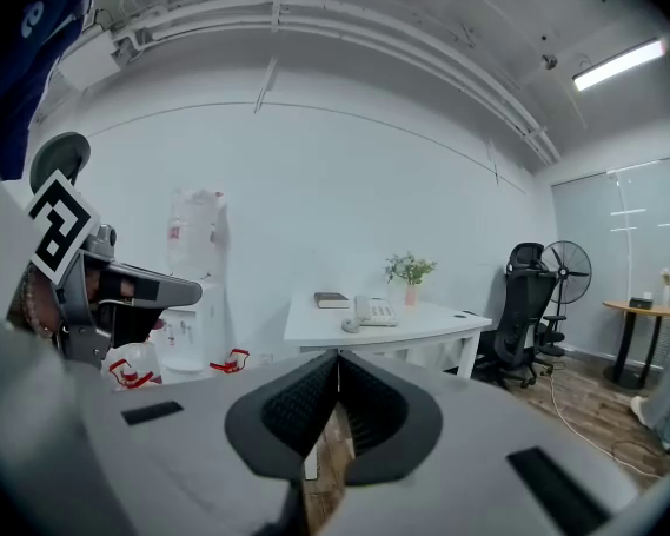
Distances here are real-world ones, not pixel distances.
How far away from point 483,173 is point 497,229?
0.618 metres

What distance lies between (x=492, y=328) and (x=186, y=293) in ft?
7.808

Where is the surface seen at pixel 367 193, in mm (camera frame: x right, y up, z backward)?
(226, 512, -1163)

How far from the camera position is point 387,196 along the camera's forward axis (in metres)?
1.194

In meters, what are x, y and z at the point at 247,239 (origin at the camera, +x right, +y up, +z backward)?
(-0.529, 0.171, -1.013)

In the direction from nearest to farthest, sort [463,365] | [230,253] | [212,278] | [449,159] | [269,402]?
1. [269,402]
2. [463,365]
3. [212,278]
4. [230,253]
5. [449,159]

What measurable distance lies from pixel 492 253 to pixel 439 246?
790 mm

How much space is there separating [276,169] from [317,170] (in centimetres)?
26.9

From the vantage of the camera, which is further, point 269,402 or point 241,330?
point 241,330

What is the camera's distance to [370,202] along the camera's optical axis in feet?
3.825

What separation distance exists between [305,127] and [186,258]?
1.135m

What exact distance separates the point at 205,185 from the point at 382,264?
1289 mm

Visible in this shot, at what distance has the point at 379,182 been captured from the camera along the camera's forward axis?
1.180m

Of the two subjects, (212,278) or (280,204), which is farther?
(280,204)

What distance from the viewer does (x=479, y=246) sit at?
4.617 ft

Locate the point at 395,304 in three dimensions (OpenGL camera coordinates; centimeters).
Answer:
(36.6, -22.3, -104.1)

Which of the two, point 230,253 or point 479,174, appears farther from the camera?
point 479,174

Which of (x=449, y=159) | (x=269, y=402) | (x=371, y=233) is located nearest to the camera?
(x=269, y=402)

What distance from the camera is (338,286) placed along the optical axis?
113.0 cm

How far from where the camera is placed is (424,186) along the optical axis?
1262 millimetres

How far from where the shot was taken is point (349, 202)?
113.6 cm

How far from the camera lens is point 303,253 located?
1082 millimetres

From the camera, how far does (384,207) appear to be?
1188 millimetres
